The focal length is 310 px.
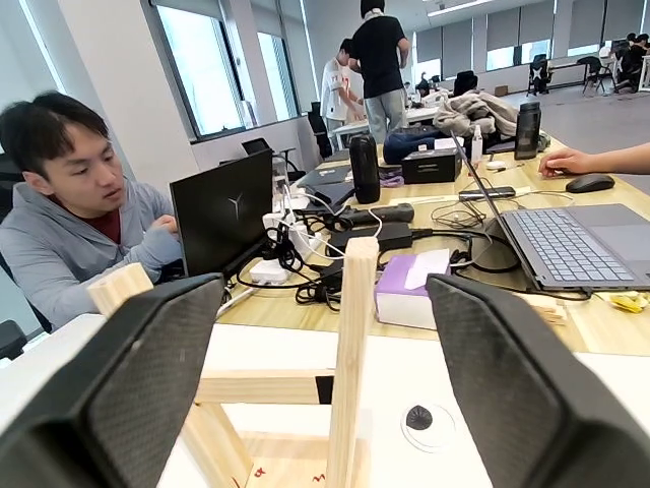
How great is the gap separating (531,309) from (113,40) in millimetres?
2003

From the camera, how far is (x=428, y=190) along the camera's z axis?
2.765 feet

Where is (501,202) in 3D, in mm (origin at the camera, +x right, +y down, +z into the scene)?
(388, -131, 677)

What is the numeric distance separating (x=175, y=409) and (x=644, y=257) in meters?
0.585

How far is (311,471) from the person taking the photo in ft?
0.823

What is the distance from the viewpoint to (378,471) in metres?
0.264

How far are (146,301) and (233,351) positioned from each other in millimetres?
394

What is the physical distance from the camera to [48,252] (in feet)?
2.175

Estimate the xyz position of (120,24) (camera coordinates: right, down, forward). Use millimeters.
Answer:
(-974, -1136, 1457)

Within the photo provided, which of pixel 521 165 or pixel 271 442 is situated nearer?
pixel 271 442

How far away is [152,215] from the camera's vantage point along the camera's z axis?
33.29 inches

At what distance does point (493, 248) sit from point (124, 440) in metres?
0.570

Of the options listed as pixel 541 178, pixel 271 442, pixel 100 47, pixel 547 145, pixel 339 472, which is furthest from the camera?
pixel 100 47

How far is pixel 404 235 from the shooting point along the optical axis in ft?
1.923

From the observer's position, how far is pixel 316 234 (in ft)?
2.329

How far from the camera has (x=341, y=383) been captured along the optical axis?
0.165 metres

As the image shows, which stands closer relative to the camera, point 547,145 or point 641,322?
point 641,322

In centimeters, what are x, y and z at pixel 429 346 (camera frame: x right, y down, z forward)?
(12.5, 10.0, 36.8)

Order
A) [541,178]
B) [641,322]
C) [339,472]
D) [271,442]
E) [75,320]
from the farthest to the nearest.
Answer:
[541,178] > [75,320] > [641,322] > [271,442] > [339,472]

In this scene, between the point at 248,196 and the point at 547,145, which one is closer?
the point at 248,196

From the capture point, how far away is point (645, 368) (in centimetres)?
28.9

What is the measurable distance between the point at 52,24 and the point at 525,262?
190.4cm

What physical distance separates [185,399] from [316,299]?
429mm
